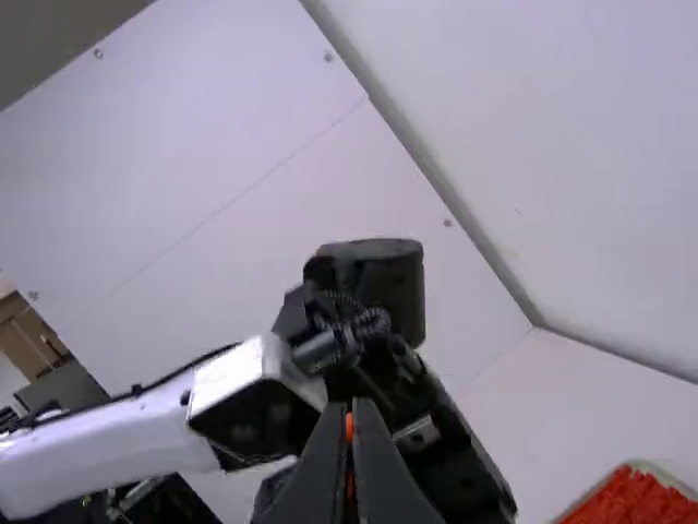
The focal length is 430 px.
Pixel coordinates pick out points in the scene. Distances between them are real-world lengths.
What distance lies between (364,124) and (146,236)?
1.582ft

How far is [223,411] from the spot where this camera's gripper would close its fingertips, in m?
0.074

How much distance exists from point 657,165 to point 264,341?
45.2cm

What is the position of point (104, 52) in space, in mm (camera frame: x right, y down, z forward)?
(-460, -400, 790)

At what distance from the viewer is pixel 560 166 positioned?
1.836 feet

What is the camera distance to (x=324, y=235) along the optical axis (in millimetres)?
868

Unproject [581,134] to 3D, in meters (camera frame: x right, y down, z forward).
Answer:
(0.267, -0.153, 0.490)

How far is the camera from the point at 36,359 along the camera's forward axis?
8.118ft

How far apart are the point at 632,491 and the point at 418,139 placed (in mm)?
685

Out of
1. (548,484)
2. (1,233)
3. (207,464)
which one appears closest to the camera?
(207,464)

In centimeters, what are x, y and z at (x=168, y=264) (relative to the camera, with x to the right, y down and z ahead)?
(-35.4, -0.5, 83.1)

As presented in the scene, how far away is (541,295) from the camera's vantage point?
862mm

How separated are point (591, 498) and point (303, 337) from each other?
52.6cm

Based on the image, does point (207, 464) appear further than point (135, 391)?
No

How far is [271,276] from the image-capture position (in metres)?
0.858

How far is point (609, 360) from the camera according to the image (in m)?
0.707

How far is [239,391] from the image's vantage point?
0.149m

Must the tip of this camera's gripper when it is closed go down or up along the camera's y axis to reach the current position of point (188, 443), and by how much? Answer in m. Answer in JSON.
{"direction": "down", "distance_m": 0.075}

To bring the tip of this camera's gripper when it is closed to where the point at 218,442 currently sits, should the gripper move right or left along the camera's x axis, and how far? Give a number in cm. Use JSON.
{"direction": "left", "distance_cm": 5.0}

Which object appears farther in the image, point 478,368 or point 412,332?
point 478,368

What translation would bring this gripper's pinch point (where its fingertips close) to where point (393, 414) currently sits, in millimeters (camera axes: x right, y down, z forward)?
(18, 29, 89)

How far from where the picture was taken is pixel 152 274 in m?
0.828

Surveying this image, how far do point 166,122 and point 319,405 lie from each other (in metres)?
0.806

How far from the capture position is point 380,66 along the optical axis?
2.698ft

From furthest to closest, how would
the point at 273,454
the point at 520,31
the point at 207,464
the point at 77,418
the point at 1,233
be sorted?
the point at 1,233
the point at 520,31
the point at 77,418
the point at 207,464
the point at 273,454

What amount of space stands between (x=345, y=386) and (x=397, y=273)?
0.257 ft

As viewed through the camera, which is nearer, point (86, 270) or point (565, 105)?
point (565, 105)
